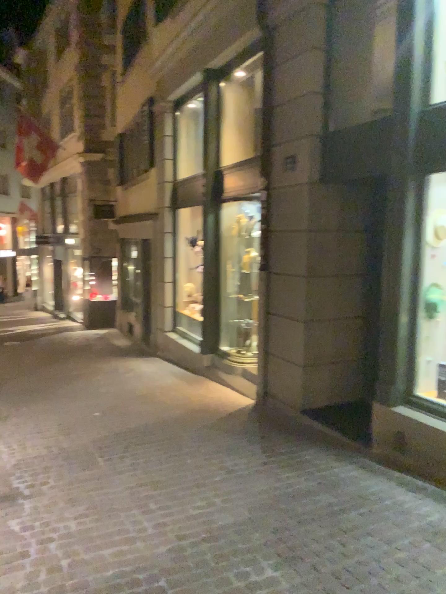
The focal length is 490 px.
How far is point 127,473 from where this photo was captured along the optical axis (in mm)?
3924

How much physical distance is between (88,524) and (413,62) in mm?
4050

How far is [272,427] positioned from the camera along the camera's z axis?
16.2 feet

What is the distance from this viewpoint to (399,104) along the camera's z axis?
3.98 m

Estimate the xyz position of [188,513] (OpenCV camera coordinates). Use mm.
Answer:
(-223, 1461, 3240)

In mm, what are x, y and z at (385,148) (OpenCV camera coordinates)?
(1390, -1208, 4195)

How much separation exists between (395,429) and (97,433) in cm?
280

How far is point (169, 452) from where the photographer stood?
435 cm

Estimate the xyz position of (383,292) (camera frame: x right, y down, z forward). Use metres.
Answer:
(1.34, 0.02, 4.10)

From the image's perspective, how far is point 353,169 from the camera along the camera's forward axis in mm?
4617

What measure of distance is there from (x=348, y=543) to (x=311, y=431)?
1.92 metres

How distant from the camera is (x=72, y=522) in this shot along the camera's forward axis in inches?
124

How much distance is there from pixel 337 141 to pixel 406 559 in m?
3.63

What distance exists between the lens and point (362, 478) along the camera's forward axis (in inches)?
146

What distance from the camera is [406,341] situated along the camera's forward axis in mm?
4027

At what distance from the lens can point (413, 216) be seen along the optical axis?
12.8ft

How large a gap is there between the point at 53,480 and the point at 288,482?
1.81 m

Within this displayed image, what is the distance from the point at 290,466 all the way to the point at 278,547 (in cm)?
119
